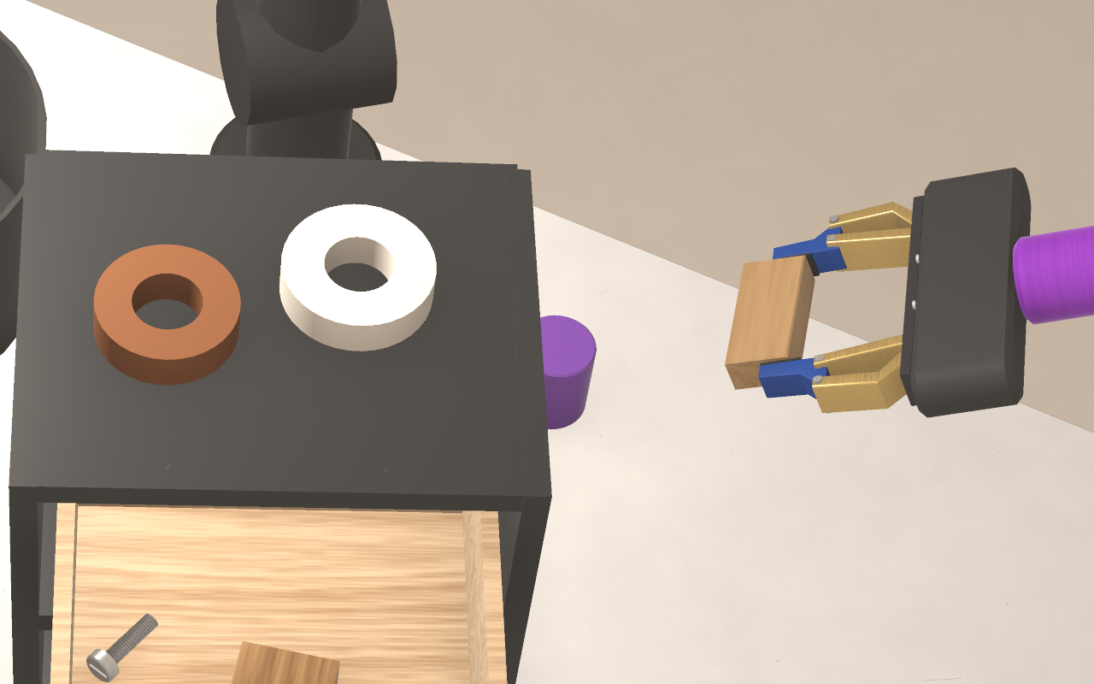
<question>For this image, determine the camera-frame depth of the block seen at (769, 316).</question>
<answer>176 cm</answer>
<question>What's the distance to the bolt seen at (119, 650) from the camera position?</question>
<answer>156 cm</answer>
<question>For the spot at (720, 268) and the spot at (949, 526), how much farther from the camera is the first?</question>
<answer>99 cm</answer>
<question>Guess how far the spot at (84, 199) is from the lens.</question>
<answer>160 cm</answer>
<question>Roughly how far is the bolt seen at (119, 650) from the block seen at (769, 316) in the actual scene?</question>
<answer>39 cm</answer>
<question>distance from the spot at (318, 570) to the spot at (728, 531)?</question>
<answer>27 cm</answer>
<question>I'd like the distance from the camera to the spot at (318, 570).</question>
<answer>161 cm</answer>
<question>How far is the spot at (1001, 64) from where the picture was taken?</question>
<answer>298 cm</answer>
